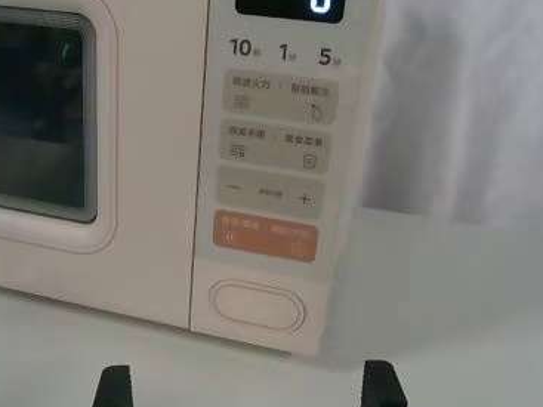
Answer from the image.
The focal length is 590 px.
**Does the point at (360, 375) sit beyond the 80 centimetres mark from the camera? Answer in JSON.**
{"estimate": false}

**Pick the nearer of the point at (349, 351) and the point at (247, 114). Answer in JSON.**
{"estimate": "point at (247, 114)"}

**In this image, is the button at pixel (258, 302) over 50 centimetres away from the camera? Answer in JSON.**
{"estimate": false}

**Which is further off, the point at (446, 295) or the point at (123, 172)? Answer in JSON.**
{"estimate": "point at (446, 295)"}

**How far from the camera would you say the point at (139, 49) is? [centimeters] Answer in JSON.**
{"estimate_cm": 29.8}

